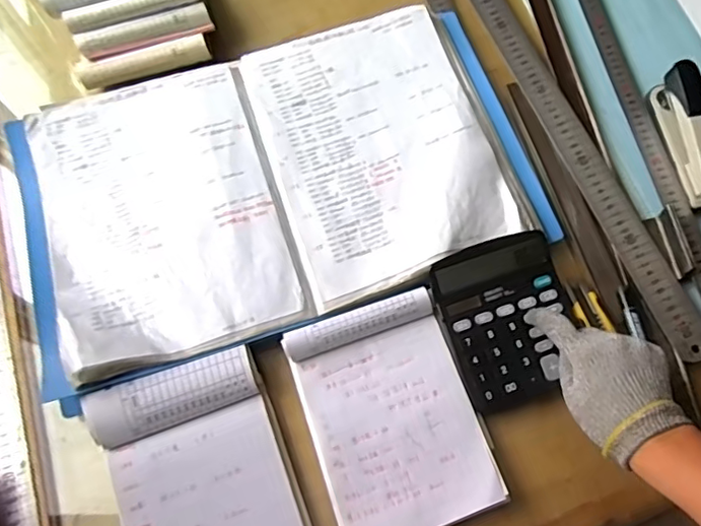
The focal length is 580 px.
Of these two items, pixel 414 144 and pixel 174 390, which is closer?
pixel 174 390

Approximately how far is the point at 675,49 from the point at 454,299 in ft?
1.34

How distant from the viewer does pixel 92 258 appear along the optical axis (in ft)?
1.94

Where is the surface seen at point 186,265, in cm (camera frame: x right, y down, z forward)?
(-14.7, 0.4, 57.3)

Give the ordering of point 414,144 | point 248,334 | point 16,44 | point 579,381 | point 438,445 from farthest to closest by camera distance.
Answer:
point 16,44
point 414,144
point 248,334
point 438,445
point 579,381

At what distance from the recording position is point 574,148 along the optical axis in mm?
598

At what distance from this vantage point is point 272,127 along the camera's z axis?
63.1 cm

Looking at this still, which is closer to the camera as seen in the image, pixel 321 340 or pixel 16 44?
pixel 321 340

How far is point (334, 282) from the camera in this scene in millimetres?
554

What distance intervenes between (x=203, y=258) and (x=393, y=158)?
208mm

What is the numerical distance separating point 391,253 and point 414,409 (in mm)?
147

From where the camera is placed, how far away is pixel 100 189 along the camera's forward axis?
2.030 ft

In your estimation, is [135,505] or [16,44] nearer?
[135,505]

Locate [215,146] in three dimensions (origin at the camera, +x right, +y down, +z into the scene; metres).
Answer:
(-0.130, -0.115, 0.625)

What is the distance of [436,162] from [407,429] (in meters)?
0.26

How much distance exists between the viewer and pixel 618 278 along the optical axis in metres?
0.53

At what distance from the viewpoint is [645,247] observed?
1.774 ft

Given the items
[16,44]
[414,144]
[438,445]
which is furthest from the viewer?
[16,44]

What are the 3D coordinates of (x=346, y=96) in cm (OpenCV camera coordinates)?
(0.0, -17.4, 63.8)

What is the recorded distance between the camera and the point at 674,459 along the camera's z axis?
1.199 feet

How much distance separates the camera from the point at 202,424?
52.7 cm

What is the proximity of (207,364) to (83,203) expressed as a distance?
0.21 meters

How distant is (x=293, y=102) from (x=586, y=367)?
1.332 ft
